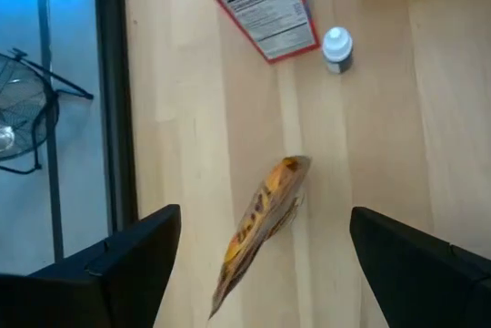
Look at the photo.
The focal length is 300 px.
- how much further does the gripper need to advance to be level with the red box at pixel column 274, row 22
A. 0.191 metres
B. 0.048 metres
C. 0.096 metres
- C
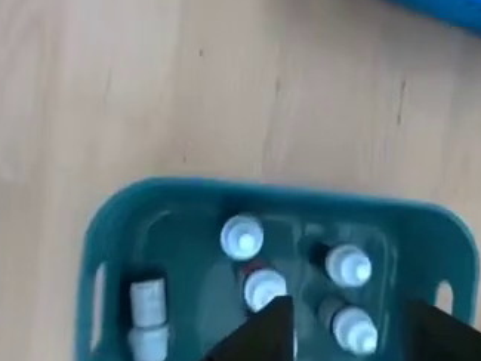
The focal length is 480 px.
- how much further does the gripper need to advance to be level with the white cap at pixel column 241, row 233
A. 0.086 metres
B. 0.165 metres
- A
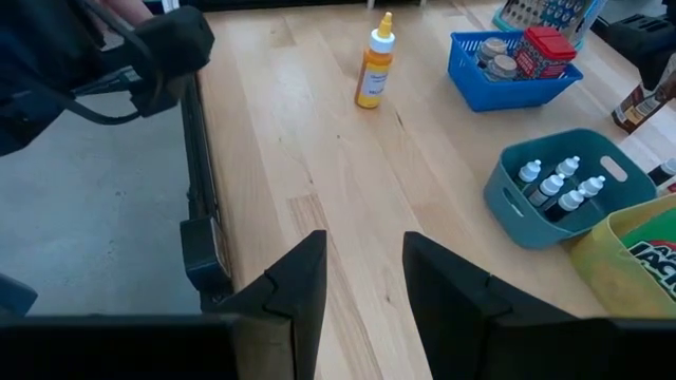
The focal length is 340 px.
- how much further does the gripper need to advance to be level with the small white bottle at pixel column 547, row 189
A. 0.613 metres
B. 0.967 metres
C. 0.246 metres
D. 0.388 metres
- C
